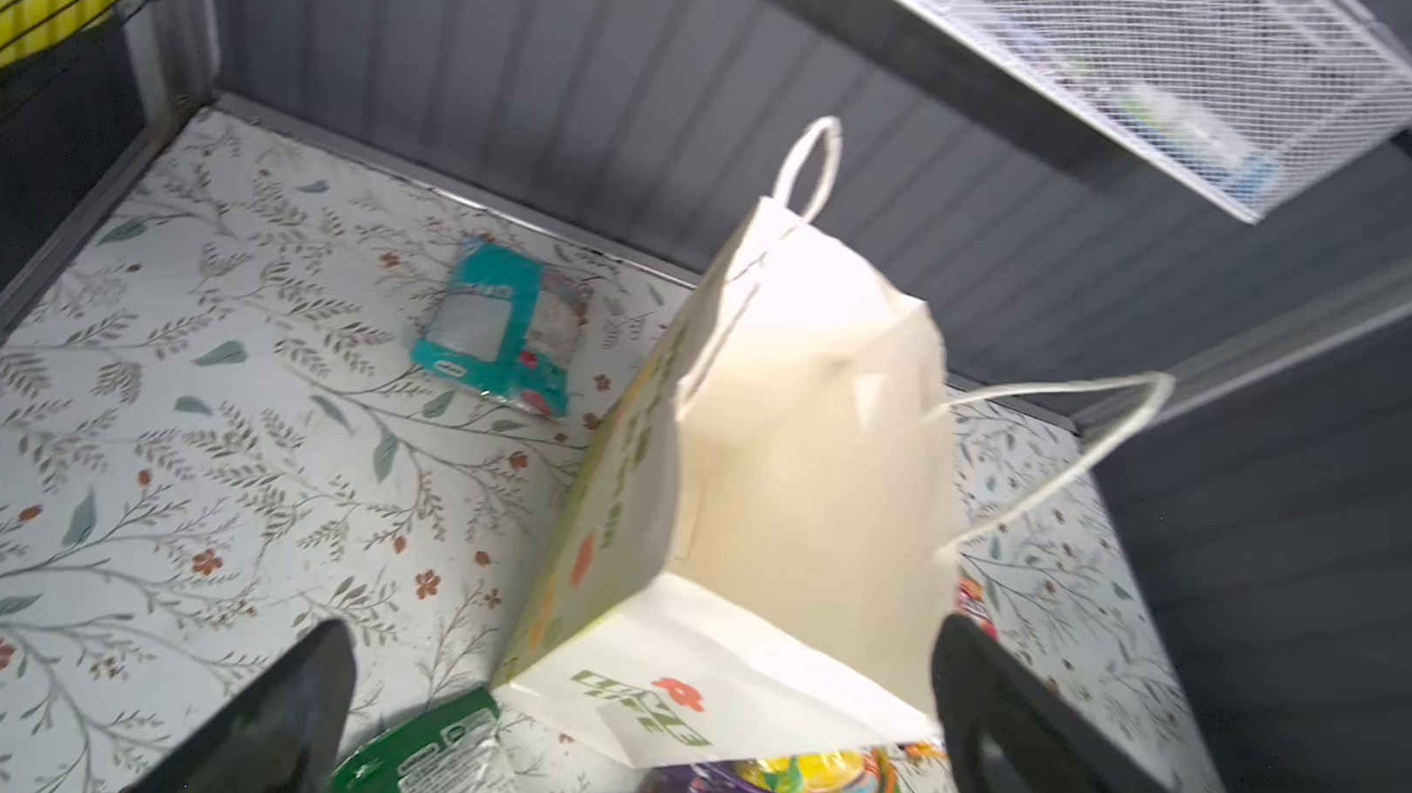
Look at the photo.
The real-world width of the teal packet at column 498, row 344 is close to 114 mm.
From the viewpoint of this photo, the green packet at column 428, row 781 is 311 mm away.
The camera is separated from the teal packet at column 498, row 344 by 472 mm.
